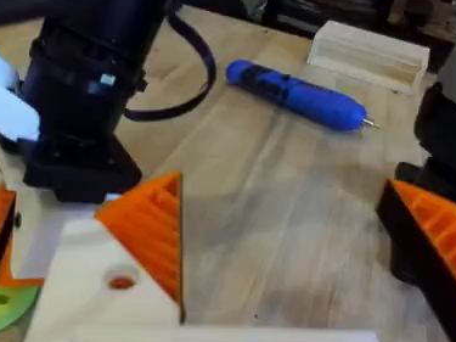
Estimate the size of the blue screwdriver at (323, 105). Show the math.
Real span ≈ 22.7 cm
Edges: (227, 67), (377, 127)
Apparent span = √((377 - 227)² + (127 - 67)²) = 162 px
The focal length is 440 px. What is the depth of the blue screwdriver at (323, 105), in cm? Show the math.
Depth = focal length · real span / apparent span = 440 · 22.7 / 162 = 61.7 cm
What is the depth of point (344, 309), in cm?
35.3
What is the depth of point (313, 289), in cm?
36.6
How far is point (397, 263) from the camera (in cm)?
39.0
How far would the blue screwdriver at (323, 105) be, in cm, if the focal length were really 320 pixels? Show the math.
Depth = focal length · real span / apparent span = 320 · 22.7 / 162 = 44.8 cm
